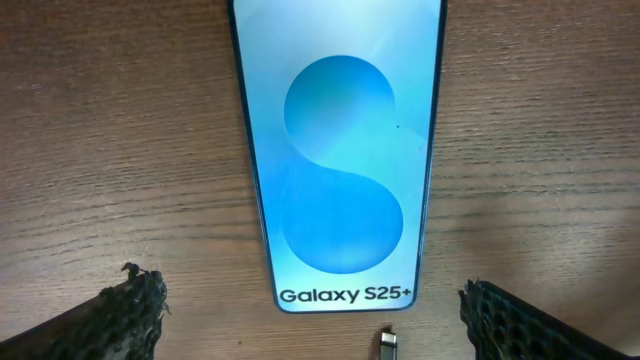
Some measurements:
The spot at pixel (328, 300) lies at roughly 172 mm from the camera.
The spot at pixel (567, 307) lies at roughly 187 mm from the camera.
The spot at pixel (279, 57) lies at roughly 119 mm from the camera.
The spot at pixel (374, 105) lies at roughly 127 mm from the camera.
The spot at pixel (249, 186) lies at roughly 152 mm from the camera.
